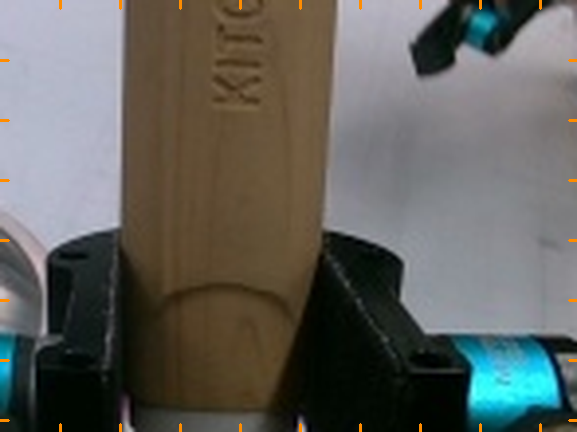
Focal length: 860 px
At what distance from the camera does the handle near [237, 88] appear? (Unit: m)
0.079

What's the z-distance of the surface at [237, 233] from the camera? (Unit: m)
0.081

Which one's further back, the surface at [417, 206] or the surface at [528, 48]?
surface at [528, 48]

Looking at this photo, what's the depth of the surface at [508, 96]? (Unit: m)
0.534

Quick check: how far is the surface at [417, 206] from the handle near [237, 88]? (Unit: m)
0.372

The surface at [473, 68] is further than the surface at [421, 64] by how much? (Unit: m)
0.199

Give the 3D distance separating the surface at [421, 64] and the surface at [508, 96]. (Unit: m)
0.200

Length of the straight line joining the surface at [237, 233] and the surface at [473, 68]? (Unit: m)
0.488

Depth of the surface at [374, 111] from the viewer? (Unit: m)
0.493

